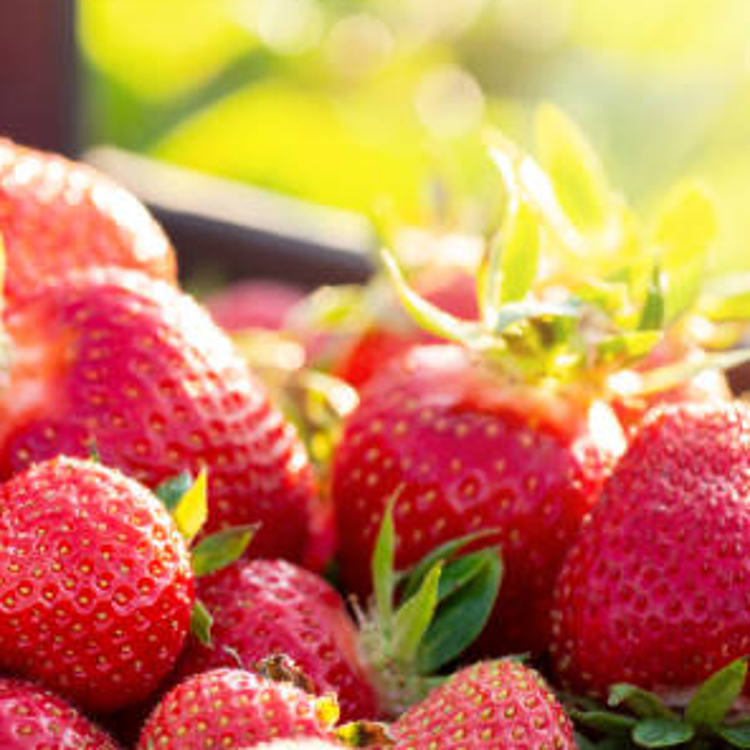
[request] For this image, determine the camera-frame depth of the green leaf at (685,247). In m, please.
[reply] 0.322 m.
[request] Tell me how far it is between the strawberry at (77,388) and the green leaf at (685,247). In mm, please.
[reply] 75 mm.
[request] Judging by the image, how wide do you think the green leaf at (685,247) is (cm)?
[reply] 0.6 cm.
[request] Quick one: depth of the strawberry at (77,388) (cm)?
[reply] 29.9 cm.
